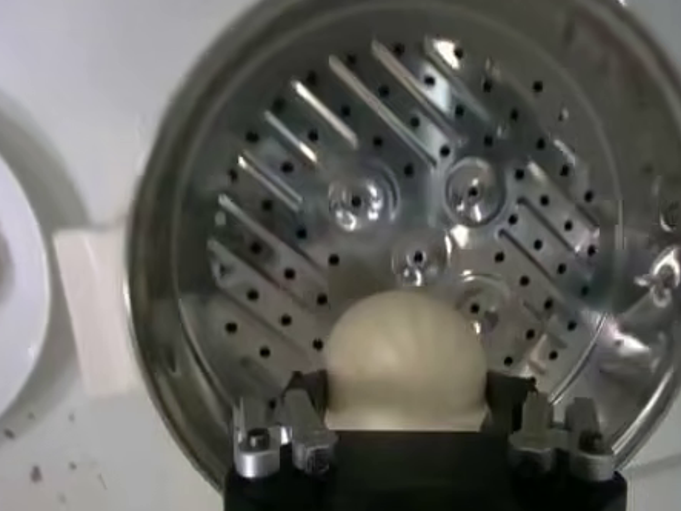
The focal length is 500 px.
The camera is separated from point column 604, row 93 by 27 centimetres.
The range from the camera to point column 594, row 66 is 26 centimetres.
The range from the camera to point column 179, row 16 is 39 centimetres.
Along the camera's viewing axis, point column 471, row 510 is 12 centimetres out.
Point column 142, row 128 is at a depth of 40 centimetres.
The distance between the lens and point column 183, row 31 is 40 centimetres.
The distance from the camera to point column 46, row 159 is 40 centimetres.
